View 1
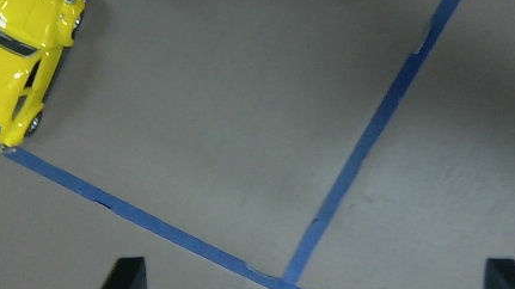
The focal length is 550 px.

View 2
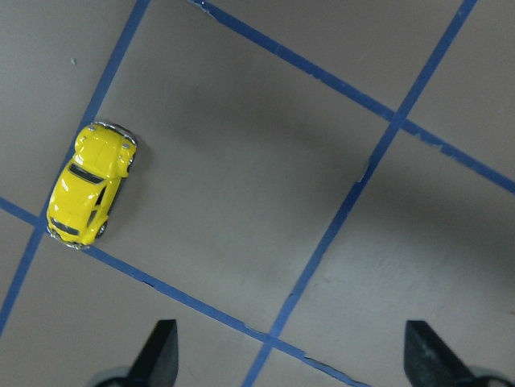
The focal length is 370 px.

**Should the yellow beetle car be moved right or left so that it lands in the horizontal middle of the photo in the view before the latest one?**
right

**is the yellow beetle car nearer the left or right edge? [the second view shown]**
left

